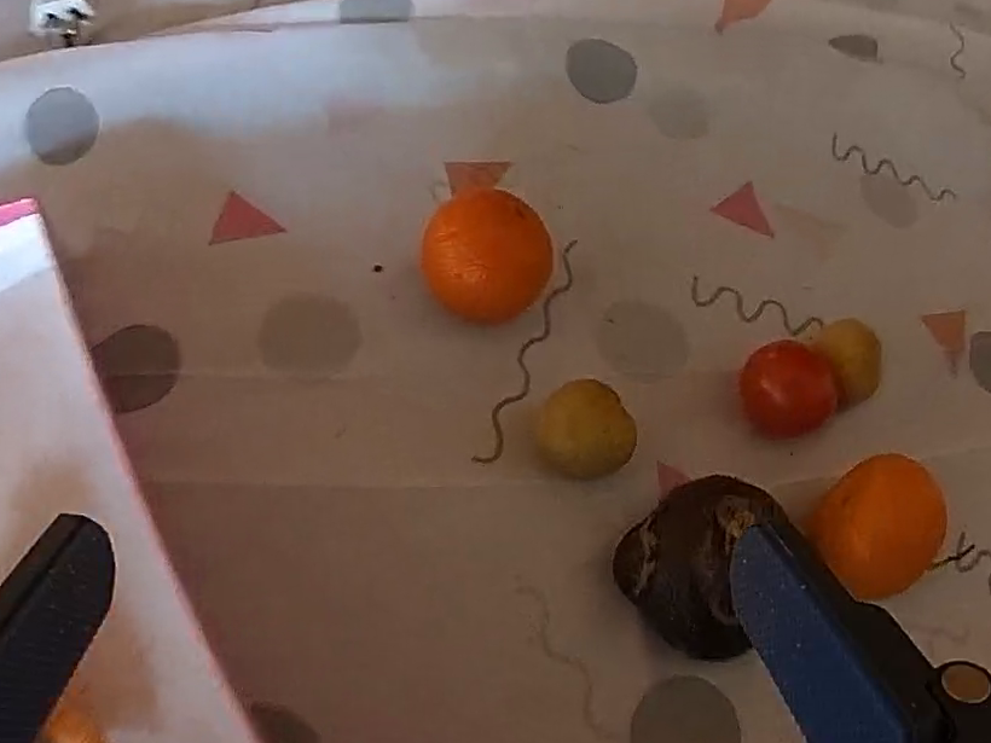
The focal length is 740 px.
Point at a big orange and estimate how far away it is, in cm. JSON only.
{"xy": [484, 248], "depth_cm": 20.7}
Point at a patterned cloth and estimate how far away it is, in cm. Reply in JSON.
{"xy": [759, 127], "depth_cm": 29.1}
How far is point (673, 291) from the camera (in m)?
0.24
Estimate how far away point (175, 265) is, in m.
0.24
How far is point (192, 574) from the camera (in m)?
0.18
